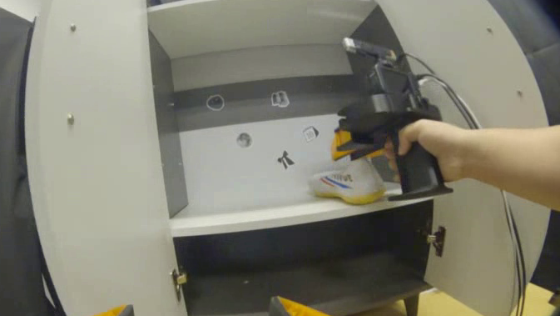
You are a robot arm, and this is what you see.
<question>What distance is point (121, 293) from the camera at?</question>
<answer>0.202 m.</answer>
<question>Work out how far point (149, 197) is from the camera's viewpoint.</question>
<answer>0.340 m.</answer>
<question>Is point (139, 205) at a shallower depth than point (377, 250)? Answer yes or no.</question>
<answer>Yes.</answer>
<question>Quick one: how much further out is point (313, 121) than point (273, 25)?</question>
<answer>0.112 m.</answer>
